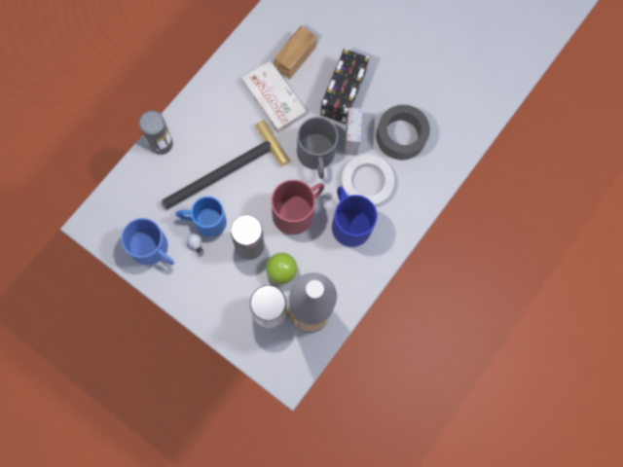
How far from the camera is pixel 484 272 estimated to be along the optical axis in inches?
95.21

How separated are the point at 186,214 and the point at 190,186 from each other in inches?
3.50

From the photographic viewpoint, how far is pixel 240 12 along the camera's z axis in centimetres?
260.7

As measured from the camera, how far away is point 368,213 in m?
1.63

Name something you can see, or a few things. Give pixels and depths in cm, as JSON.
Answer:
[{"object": "bottle", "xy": [311, 302], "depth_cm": 132.8}, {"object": "can", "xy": [268, 305], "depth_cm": 149.4}]

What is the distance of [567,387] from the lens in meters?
2.34

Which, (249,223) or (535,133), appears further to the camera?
(535,133)

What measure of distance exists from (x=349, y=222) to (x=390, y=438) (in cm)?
92.2

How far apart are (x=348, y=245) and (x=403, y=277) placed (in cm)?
81.4

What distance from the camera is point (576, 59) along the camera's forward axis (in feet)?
8.56

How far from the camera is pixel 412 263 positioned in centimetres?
241.8

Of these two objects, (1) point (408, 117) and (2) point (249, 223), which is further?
(1) point (408, 117)

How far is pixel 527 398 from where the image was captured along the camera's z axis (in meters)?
2.33

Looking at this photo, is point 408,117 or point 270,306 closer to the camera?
point 270,306

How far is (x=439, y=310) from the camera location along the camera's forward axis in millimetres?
2384

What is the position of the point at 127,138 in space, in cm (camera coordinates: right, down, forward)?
(-60.9, -31.4, 248.4)

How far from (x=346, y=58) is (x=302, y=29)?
0.13m

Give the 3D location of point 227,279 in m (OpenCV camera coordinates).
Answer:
(-0.181, 0.099, 1.615)
